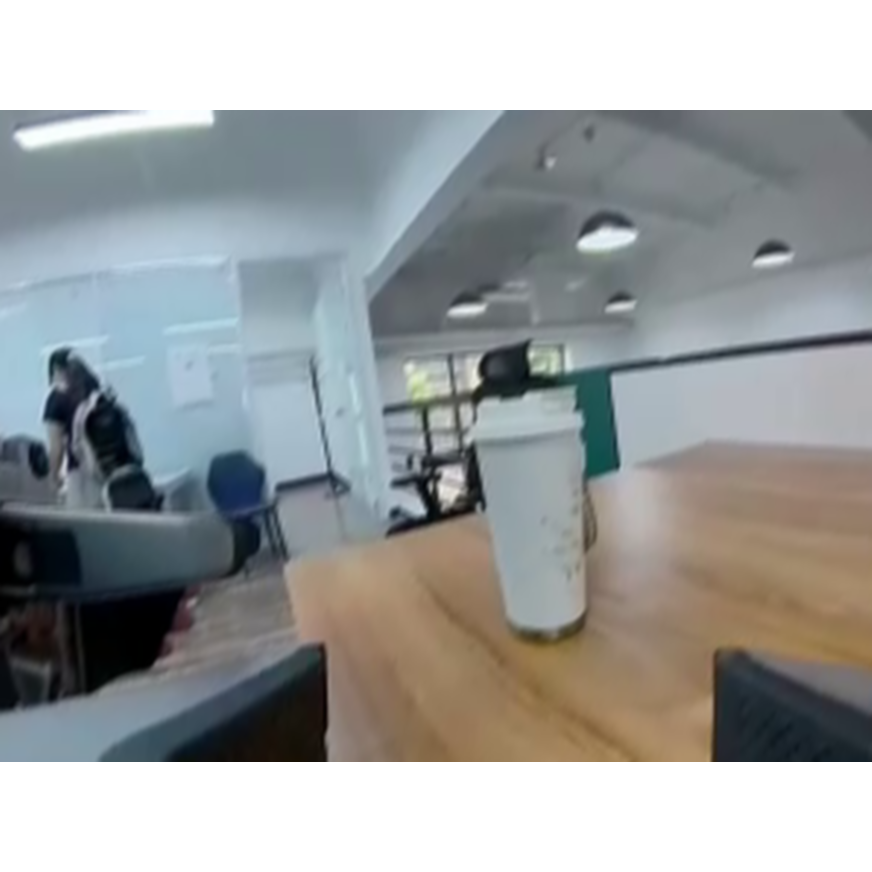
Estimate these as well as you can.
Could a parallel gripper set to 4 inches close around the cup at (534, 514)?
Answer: Yes
